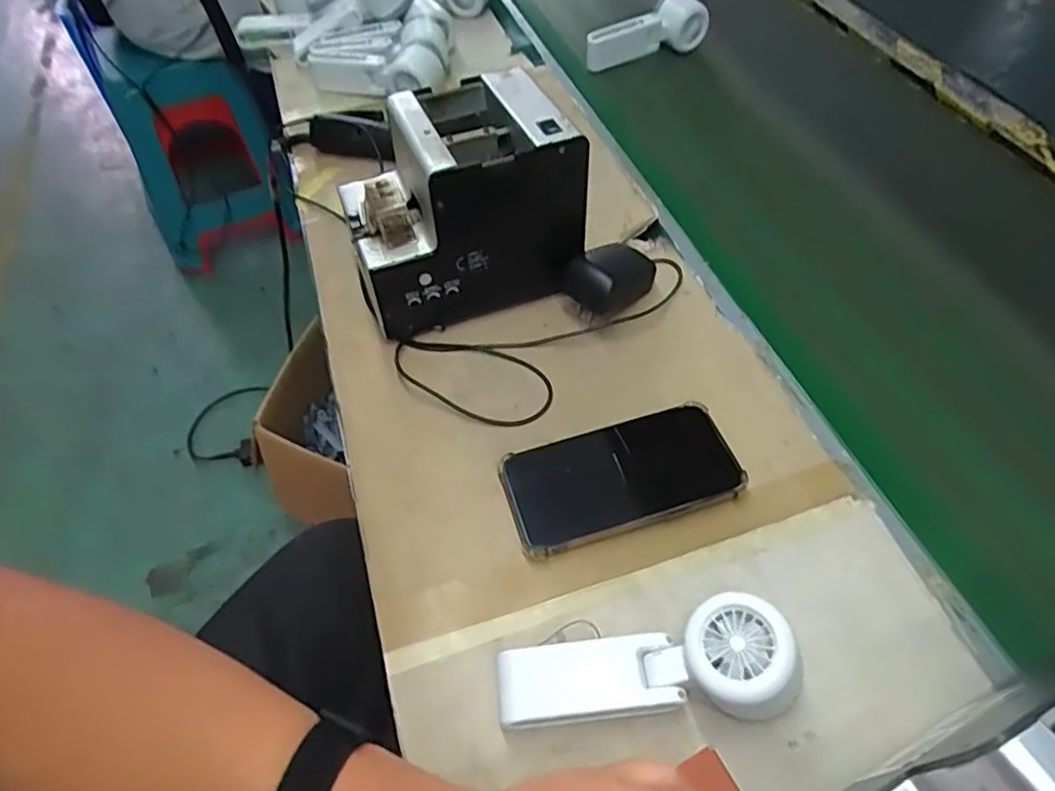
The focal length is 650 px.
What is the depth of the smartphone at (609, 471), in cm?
45.6
